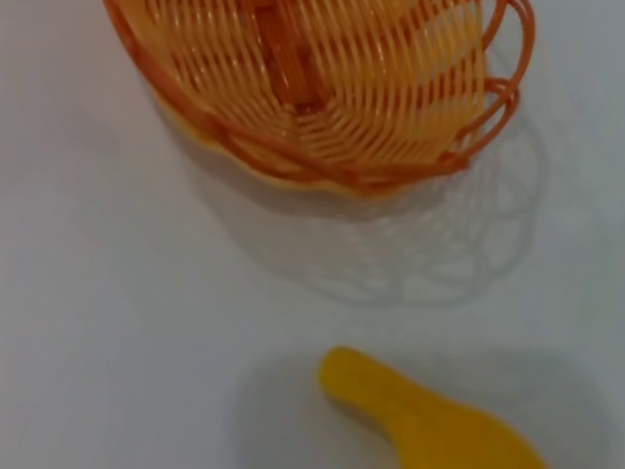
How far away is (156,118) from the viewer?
0.259 m

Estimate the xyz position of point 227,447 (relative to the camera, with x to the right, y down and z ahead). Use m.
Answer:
(-0.022, 0.055, 0.219)

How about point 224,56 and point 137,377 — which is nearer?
point 137,377

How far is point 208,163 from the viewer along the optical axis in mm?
255

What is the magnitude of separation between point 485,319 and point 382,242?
37 millimetres

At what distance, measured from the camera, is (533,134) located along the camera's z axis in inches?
11.07

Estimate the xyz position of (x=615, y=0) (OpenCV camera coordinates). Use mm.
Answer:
(111, -86, 316)

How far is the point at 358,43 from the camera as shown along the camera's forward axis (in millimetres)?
283

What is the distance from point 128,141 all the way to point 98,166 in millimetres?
13

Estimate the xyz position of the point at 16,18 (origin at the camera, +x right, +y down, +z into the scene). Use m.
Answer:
(-0.095, -0.069, 0.267)

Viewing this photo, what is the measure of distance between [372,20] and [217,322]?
0.119 meters

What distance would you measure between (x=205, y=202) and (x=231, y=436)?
69 mm

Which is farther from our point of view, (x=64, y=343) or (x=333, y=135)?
(x=333, y=135)

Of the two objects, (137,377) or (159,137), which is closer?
(137,377)

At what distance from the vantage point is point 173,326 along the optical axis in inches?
9.09

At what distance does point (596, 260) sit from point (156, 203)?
136 mm

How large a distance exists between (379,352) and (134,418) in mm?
70

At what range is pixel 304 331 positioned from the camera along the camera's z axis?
0.237 meters

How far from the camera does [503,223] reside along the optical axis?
26.4cm

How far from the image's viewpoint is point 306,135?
0.263 meters

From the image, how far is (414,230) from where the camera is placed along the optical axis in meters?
0.258
